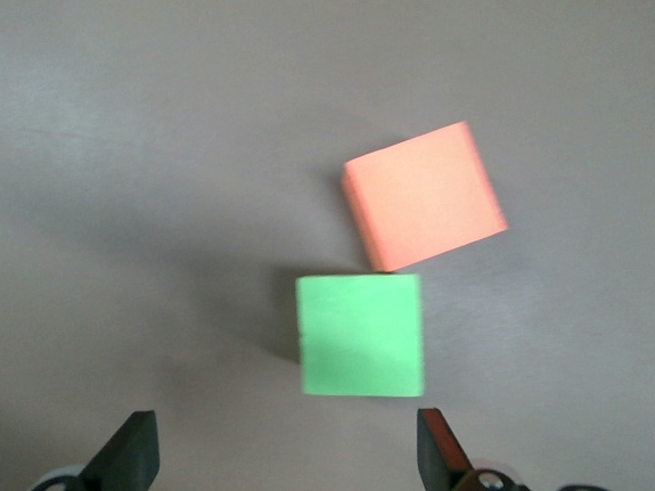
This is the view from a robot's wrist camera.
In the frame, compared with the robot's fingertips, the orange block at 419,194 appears higher.
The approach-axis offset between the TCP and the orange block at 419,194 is 2.4 in.
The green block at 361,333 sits 2.5 in from the gripper's fingertips.
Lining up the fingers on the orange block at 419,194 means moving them 2.4 in right and 3.3 in up.
